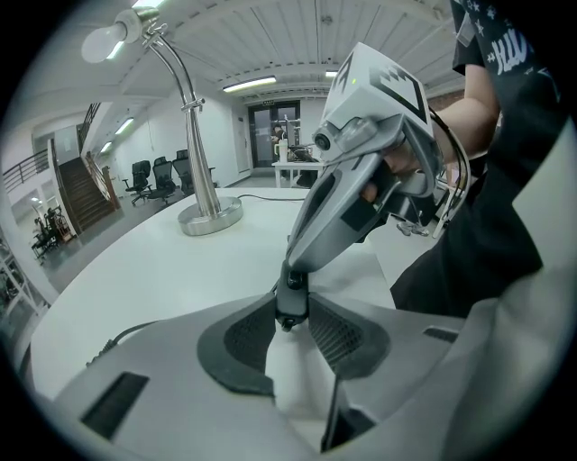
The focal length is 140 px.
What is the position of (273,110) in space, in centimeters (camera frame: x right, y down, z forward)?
(-50.5, -380.4, 350.1)

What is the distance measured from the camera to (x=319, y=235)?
93 millimetres

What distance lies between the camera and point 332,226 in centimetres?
8.9

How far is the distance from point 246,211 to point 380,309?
12.66 inches

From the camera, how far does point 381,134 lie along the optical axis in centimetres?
6.9

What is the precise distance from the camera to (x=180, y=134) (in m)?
2.11

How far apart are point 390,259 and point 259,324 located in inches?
60.98

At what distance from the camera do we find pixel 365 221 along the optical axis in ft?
0.29

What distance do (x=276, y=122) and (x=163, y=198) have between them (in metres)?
3.84

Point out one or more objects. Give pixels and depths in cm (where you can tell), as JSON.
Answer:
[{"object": "lamp", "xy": [200, 162], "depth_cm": 22.7}, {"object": "staircase", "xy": [77, 194]}]

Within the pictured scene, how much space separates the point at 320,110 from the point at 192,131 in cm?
467.1

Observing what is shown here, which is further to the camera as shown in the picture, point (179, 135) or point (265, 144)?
point (265, 144)

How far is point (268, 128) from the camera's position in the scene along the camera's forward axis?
12.489ft

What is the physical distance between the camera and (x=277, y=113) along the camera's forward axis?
11.643 feet

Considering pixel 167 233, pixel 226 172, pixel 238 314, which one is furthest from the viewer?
pixel 226 172

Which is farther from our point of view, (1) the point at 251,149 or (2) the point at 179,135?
(1) the point at 251,149

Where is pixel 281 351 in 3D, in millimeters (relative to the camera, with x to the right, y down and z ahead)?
(-6, 101, 90)

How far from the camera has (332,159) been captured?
129 mm
